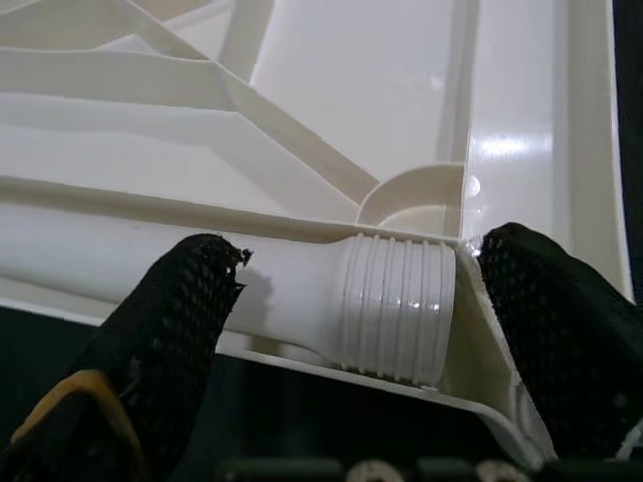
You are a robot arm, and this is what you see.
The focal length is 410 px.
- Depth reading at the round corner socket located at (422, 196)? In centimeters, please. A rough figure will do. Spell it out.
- Thirteen centimetres.
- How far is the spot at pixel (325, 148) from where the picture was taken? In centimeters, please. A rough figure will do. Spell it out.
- Fourteen centimetres.
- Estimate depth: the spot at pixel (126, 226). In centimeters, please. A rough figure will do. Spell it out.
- Thirteen centimetres.
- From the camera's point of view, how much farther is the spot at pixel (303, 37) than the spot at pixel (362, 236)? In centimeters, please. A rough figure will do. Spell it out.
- Seven centimetres.
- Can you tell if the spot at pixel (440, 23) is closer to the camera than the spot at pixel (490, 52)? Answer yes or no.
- No.
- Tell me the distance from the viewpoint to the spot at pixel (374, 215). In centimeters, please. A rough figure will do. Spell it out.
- Thirteen centimetres.
